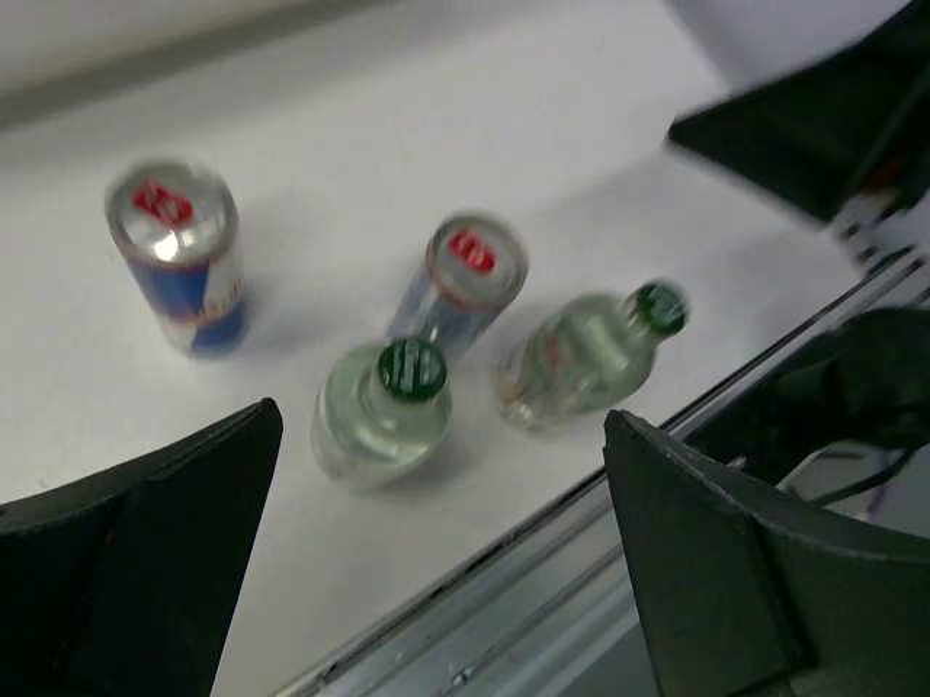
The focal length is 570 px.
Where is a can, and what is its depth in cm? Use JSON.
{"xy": [172, 217], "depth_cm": 24.5}
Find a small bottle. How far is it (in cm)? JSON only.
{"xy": [589, 356], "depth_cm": 29.3}
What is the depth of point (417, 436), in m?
0.246
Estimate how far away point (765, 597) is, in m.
0.071
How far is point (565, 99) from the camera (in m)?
0.526
